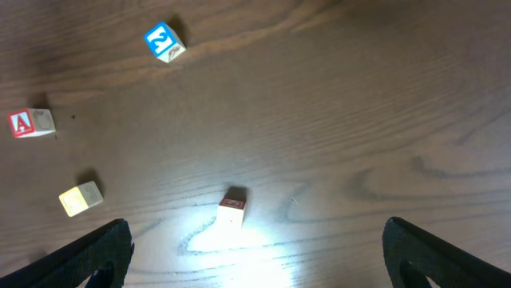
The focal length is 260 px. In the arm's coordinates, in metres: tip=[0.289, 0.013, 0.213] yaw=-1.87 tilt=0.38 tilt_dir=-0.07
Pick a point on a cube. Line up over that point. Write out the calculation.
Cube: pixel (30, 121)
Where the gripper would land: (270, 160)
Gap right in the image ≈ -0.291 m
Gap up in the image ≈ 0.046 m
Image right, in the arm's axes = (cos(yaw), sin(yaw)) = (cos(-1.87), sin(-1.87)) = (-0.295, -0.956)
Image up, in the arm's axes = (-sin(yaw), cos(yaw)) = (0.956, -0.295)
Move = gap right * image right + gap up * image up = -0.291 * (-0.295, -0.956) + 0.046 * (0.956, -0.295) = (0.130, 0.265) m
Target = tip + move = (0.289, 0.013) + (0.130, 0.265) = (0.419, 0.278) m
Distance to move = sqrt(0.130^2 + 0.265^2) = 0.295 m
Lined up to begin with (within 0.02 m)? 0.295 >= 0.02, so no
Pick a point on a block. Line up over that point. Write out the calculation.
Block: pixel (82, 197)
Where the gripper would land: (270, 160)
Gap right in the image ≈ -0.228 m
Gap up in the image ≈ -0.046 m
Image right, in the arm's axes = (cos(yaw), sin(yaw)) = (cos(-1.87), sin(-1.87)) = (-0.295, -0.956)
Image up, in the arm's axes = (-sin(yaw), cos(yaw)) = (0.956, -0.295)
Move = gap right * image right + gap up * image up = -0.228 * (-0.295, -0.956) + (-0.046) * (0.956, -0.295) = (0.023, 0.232) m
Target = tip + move = (0.289, 0.013) + (0.023, 0.232) = (0.312, 0.245) m
Distance to move = sqrt(0.023^2 + 0.232^2) = 0.233 m
Lined up to begin with (within 0.02 m)? 0.233 >= 0.02, so no
